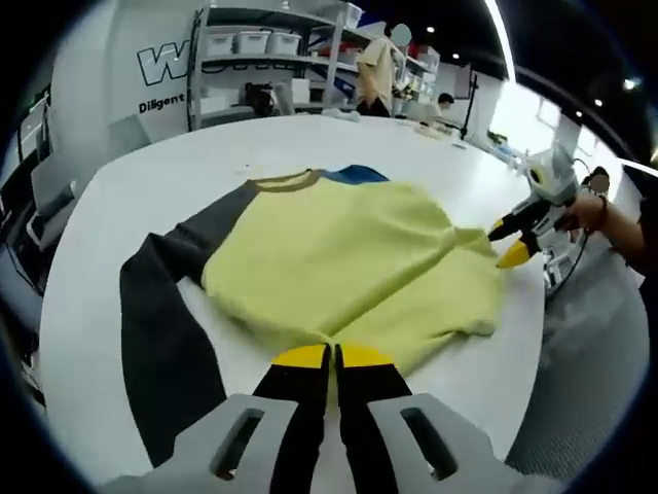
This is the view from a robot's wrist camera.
**Question:** What distance separates the surface at (277, 161) from the camera? Measure in cm. Digits only.
**Answer:** 43.8

**Question:** How much distance separates the camera from the surface at (172, 317)? Measure in cm. Digits only.
**Answer:** 14.3

**Question:** How far from the surface at (272, 269) is the surface at (504, 360)? Measure in cm. Digits only.
**Answer:** 26.8

**Question:** Checking: how far is the surface at (350, 327) from the surface at (316, 356)? Measure in cm. Digits only.
**Answer:** 9.3

**Question:** Is the surface at (382, 206) less than 50 centimetres away from where the picture was taken? Reply YES or NO.
**Answer:** YES.

**Question:** Distance of the surface at (350, 327) from the lens? Measure in cm. Digits only.
**Answer:** 17.9

